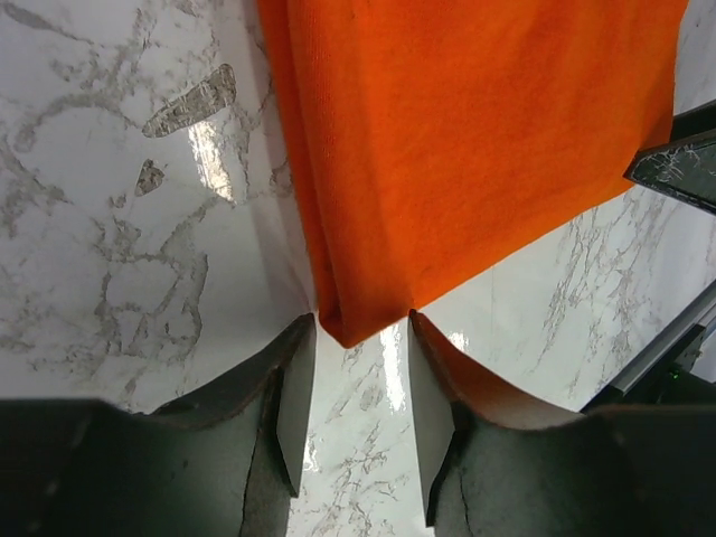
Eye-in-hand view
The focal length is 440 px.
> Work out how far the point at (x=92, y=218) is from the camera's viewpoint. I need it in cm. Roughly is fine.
Around 10 centimeters
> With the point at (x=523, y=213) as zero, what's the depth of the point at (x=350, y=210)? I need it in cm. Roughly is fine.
Around -5 centimeters
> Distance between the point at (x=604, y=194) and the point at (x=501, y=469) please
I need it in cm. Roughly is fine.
Around 19 centimeters
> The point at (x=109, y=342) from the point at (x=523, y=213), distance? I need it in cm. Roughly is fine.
Around 15 centimeters
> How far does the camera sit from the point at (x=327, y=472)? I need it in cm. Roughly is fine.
Around 19 centimeters
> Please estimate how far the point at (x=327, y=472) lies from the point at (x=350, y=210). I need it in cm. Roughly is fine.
Around 12 centimeters
